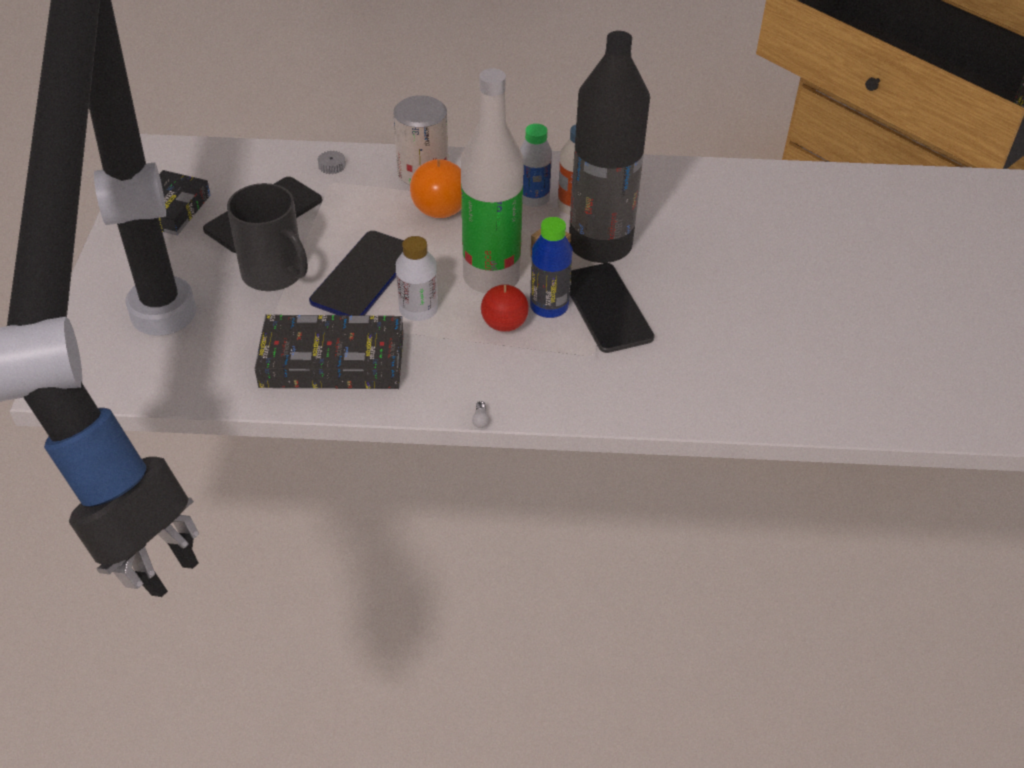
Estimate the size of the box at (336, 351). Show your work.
Real size ≈ 17.0 cm
Edge pixels: (258, 351), (401, 351)
Apparent size = 401 - 258 = 143 px
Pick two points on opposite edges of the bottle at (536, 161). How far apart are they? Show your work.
Real size ≈ 11.7 cm
Edge pixels: (534, 124), (539, 205)
Apparent size = √((539 - 534)² + (205 - 124)²) = 81 px
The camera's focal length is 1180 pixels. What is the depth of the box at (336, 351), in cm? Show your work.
Depth = focal length × real size / apparent size = 1180 × 17.0 / 143 = 140.3 cm
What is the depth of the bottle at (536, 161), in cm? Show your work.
Depth = focal length × real size / apparent size = 1180 × 11.7 / 81 = 170.4 cm
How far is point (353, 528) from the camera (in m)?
2.332
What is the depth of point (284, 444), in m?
2.476
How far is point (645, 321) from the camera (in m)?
1.489
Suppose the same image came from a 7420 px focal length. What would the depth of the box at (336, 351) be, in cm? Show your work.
Depth = focal length × real size / apparent size = 7420 × 17.0 / 143 = 882.1 cm
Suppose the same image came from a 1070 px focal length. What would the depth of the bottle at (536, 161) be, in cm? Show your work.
Depth = focal length × real size / apparent size = 1070 × 11.7 / 81 = 154.6 cm
